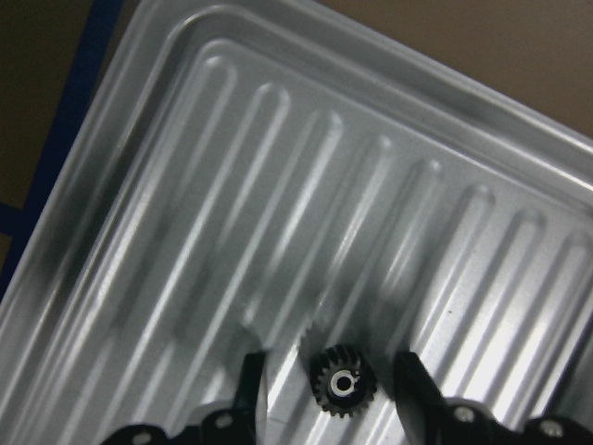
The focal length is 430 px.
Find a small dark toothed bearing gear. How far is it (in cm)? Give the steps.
Position in the image: (343, 377)
Edges: (323, 352), (359, 410)
Size in pixels = sqrt((359 - 323)^2 + (410 - 352)^2) = 68 px
True size: about 2.2 cm
Distance = focal length * true size / size in pixels = 430 * 2.2 / 68 = 13.9 cm
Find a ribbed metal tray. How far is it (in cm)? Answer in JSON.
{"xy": [279, 173], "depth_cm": 15.0}
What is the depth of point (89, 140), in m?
0.145
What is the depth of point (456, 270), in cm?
15.1
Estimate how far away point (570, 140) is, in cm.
15.1
